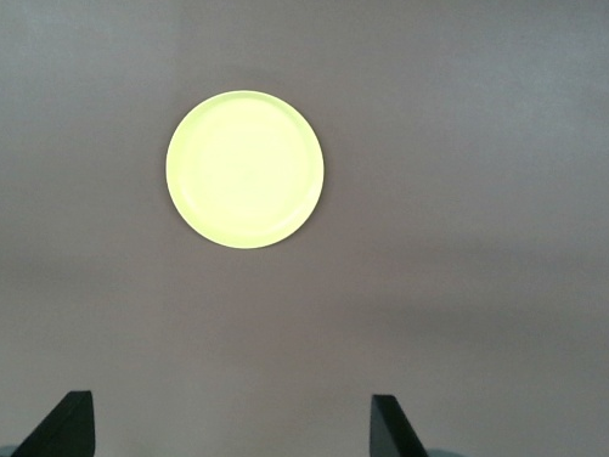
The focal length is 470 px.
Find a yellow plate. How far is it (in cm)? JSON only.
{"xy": [244, 165], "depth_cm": 56.6}
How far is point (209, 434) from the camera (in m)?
0.663
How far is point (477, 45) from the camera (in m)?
0.526
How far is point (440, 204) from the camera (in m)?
0.573
